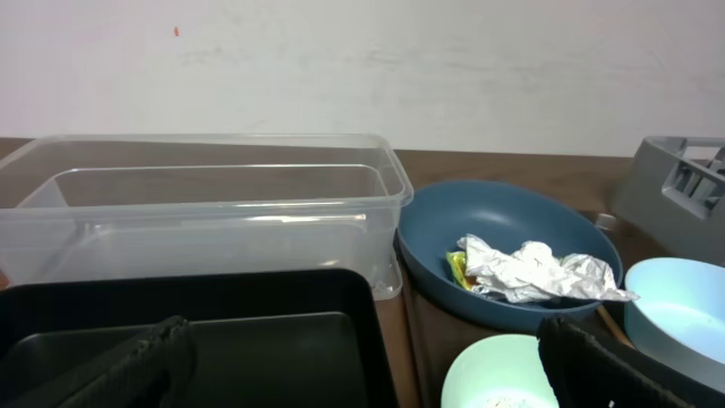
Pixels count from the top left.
Operator: compared to the black tray at (286, 326), is the large dark-blue bowl at (492, 210) closer to or farther from the camera?
Robot: farther
Operator: Considering only the image, should the black tray at (286, 326) be slid left or right to align with the gripper?
Robot: right
Operator: Would a 5 cm advance of the gripper push its fingertips past the spot where they're even with the pale-green bowl at (496, 370)?
Robot: Nope.
Operator: As the image shows it, is the black tray at (286, 326) left or right of the large dark-blue bowl at (492, 210)?
Robot: left
Operator: Right or left: which way would the pale-green bowl at (496, 370) need to move to be horizontally centred in the frame?
Robot: left
